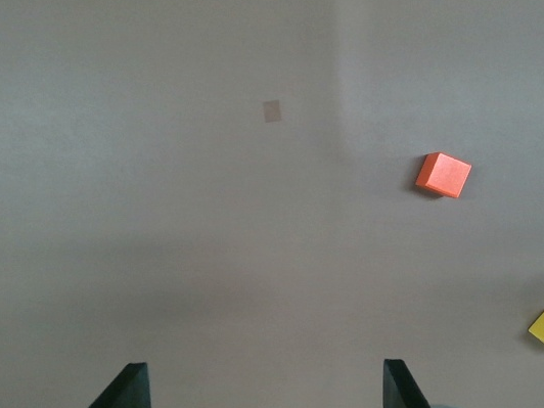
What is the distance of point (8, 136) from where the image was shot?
59.9 centimetres

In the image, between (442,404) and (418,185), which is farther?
(442,404)

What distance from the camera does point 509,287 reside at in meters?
0.585

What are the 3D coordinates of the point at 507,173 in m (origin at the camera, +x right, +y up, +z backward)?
(0.352, 0.046, -0.571)

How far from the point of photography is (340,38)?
1.855 ft

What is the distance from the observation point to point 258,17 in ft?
1.864

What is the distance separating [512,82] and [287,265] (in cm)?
42.5

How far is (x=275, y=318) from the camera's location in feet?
1.984

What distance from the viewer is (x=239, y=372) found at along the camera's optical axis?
615 millimetres

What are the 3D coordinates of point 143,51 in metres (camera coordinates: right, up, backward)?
(-0.182, 0.216, -0.580)

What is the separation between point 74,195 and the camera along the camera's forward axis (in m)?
0.602

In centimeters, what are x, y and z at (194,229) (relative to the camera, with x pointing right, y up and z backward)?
(-11.5, -3.9, -59.8)

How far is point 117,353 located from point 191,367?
0.388ft

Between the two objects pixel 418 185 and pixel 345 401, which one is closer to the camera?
pixel 418 185

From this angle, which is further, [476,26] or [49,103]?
[49,103]

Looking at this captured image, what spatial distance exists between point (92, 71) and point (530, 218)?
26.80 inches

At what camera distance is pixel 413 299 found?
59.3 centimetres

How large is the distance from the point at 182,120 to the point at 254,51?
14.2cm

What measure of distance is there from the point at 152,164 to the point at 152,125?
0.184 ft

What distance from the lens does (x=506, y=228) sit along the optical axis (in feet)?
1.896

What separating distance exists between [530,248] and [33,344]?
78.2 centimetres
